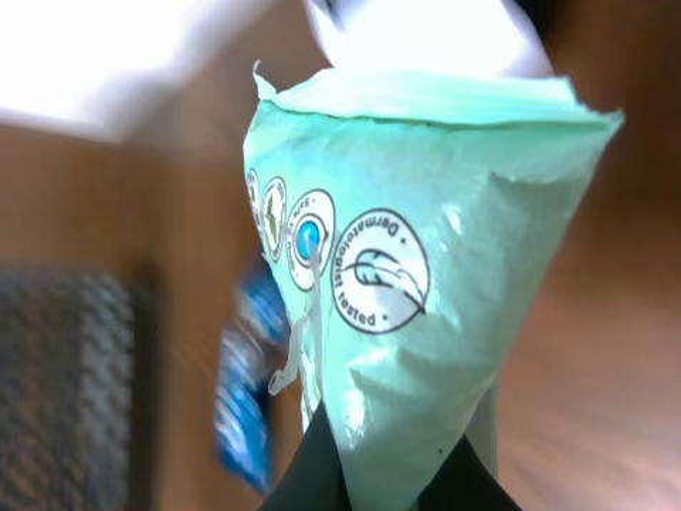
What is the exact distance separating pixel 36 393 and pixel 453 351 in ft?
1.837

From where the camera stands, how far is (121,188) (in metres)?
0.803

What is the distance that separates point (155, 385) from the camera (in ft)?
1.869

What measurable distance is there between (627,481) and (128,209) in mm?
763

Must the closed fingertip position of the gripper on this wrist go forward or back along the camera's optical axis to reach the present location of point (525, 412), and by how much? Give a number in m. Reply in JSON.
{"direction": "forward", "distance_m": 0.104}

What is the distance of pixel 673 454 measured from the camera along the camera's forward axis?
0.501ft

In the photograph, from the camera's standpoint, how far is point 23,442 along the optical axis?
48.8cm

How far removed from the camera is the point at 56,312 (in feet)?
1.684

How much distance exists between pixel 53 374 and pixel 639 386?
543 millimetres

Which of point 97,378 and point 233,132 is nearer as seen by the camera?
point 233,132

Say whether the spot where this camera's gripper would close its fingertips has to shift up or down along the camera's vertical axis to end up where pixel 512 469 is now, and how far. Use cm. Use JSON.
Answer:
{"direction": "down", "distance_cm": 6.2}

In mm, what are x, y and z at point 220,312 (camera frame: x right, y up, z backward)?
(-116, -56, -460)

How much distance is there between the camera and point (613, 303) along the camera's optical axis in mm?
170

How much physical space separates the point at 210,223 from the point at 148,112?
31.1 cm

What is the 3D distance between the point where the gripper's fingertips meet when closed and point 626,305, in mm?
126

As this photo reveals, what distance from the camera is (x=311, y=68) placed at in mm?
345

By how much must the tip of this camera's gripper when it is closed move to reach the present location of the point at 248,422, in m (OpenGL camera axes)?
(-0.075, -0.091, -0.258)

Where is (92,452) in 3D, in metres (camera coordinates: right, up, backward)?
(-0.274, -0.218, -0.528)

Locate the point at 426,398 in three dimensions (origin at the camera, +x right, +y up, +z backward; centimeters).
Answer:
(1.2, -2.0, -6.3)

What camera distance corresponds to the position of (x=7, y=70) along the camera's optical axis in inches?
24.65

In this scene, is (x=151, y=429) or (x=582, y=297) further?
(x=151, y=429)

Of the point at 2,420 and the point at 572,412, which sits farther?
the point at 2,420

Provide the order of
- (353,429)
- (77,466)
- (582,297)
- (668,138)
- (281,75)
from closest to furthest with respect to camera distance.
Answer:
(353,429), (668,138), (582,297), (281,75), (77,466)

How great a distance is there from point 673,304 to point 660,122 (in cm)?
6.6

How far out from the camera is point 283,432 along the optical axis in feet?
1.178

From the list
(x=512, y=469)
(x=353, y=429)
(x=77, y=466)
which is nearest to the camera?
(x=353, y=429)
